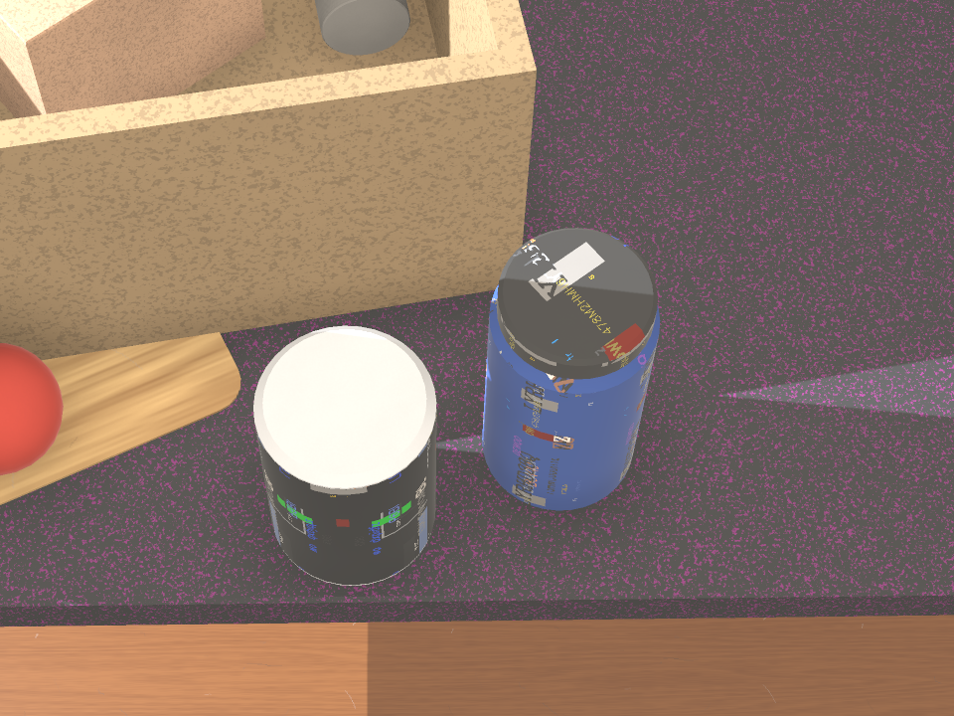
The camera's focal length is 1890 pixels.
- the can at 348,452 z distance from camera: 74.9 centimeters
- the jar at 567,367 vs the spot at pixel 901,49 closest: the jar at 567,367
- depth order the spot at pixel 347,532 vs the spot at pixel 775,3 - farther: the spot at pixel 775,3
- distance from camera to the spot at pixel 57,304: 85.0 centimeters
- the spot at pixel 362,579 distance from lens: 83.0 centimeters
